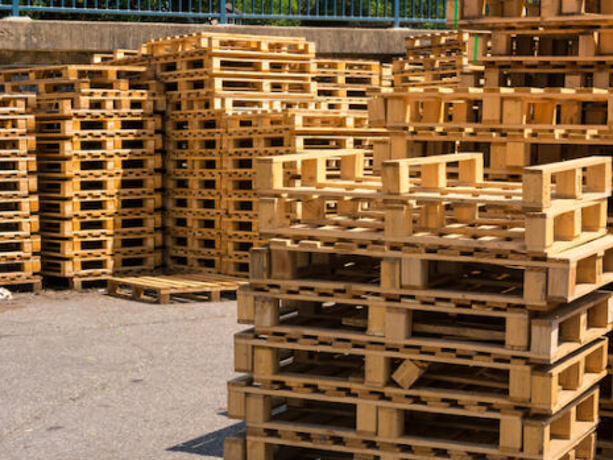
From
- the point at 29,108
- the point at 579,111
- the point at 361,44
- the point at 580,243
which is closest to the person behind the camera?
the point at 580,243

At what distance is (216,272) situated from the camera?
52.7 ft

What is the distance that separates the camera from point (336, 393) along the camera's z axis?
7132 mm

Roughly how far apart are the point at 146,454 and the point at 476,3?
416 cm

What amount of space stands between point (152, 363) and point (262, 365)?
4318mm

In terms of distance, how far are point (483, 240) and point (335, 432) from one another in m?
1.37

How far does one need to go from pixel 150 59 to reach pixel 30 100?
1947 mm

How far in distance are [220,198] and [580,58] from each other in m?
7.45

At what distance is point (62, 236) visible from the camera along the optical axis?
52.0 ft

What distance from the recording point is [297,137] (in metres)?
14.9

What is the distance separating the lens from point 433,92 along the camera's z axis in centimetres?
858

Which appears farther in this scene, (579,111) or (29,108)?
(29,108)

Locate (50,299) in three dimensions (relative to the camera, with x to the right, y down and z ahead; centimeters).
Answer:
(-306, 84, 1514)

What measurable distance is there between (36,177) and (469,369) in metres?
9.48

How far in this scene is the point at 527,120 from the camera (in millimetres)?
8494

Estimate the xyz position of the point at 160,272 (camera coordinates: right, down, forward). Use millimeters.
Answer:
(-1927, 556, 16724)

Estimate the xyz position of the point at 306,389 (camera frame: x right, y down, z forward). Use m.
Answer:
(0.00, 0.90, 7.20)

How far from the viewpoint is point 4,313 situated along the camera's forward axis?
1414 centimetres

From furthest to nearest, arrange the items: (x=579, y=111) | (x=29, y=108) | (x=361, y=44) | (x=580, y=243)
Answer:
1. (x=361, y=44)
2. (x=29, y=108)
3. (x=579, y=111)
4. (x=580, y=243)

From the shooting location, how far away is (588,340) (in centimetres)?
729

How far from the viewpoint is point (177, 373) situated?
36.2 feet

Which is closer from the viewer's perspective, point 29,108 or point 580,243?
point 580,243

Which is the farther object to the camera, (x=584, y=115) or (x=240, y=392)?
(x=584, y=115)
